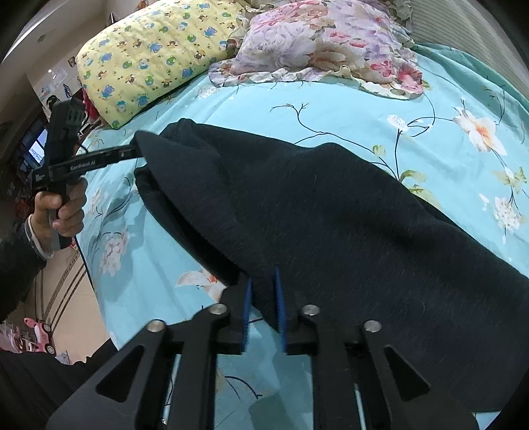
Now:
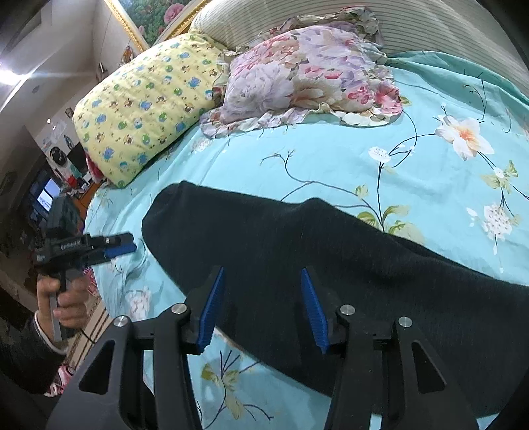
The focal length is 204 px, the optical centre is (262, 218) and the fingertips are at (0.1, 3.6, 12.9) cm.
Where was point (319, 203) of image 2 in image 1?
[337, 148]
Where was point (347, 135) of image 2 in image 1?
[366, 100]
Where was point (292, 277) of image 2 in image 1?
[301, 223]
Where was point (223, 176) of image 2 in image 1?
[228, 119]
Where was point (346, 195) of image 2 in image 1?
[363, 151]
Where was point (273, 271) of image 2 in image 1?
[278, 214]
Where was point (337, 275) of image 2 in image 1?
[352, 227]
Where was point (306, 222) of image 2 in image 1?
[321, 166]
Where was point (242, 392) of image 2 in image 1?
[225, 361]
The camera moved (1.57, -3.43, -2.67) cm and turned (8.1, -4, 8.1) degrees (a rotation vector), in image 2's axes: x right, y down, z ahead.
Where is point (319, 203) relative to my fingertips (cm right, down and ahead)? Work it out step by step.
Match in image 1: (337, 148)
Lens distortion: too large to triangulate
Depth ≈ 20.9 cm
Right of the camera = (x - centre x) * depth / focal length = (319 - 262) * 20.9 / 204 = 5.8 cm
Down from the camera = (y - centre y) * depth / focal length = (203 - 218) * 20.9 / 204 = -1.5 cm
Offset = (right, down, depth) - fingertips = (5.8, -1.5, 20.9) - (0.1, 3.6, 12.9) = (5.7, -5.1, 8.0) cm
If I closed now, would that point be between the fingertips? no
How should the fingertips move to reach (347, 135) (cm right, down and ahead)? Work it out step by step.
Match in image 1: (366, 100)
Lens distortion: too large to triangulate
Depth ≈ 27.5 cm
Right of the camera ≈ 13.1 cm
Down from the camera ≈ -12.6 cm
Offset = (right, down, depth) - fingertips = (13.1, -12.6, 27.5) - (0.1, 3.6, 12.9) = (13.0, -16.2, 14.6) cm
If I closed now, would that point be between the fingertips? no
